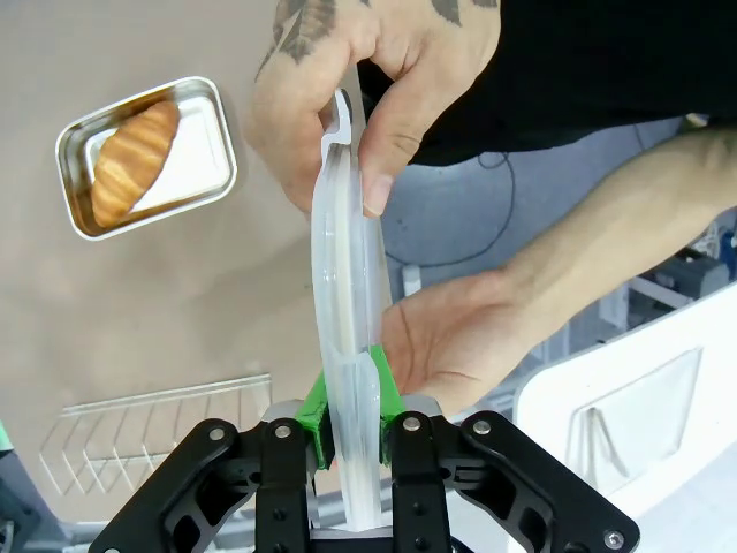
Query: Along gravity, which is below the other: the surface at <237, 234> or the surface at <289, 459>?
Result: The surface at <237, 234>.
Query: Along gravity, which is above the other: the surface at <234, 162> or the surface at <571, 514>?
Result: The surface at <571, 514>.
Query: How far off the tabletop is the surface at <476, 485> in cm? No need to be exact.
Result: 39 cm.
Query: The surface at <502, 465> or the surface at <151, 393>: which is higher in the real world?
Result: The surface at <502, 465>.
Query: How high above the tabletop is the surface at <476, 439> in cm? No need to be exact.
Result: 39 cm.
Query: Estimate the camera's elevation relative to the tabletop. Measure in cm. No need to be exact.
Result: 46 cm.
